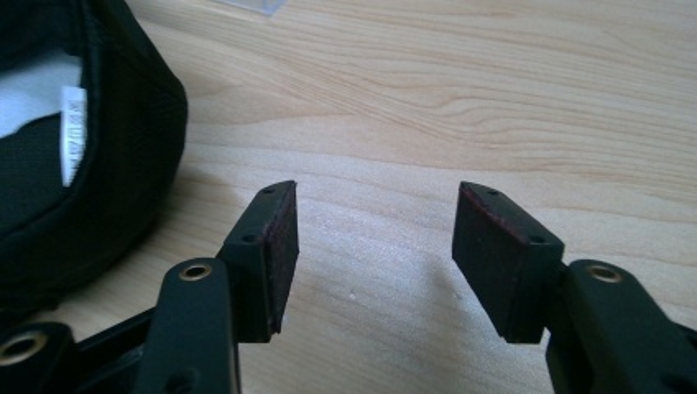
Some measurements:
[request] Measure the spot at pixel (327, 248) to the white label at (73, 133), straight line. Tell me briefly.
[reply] Approximately 0.082 m.
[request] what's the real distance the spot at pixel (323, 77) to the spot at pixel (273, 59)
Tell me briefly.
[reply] Somewhere around 0.029 m.
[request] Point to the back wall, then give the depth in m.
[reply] The camera can't see the back wall from here.
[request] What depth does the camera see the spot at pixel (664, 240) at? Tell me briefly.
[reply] 0.123 m from the camera.
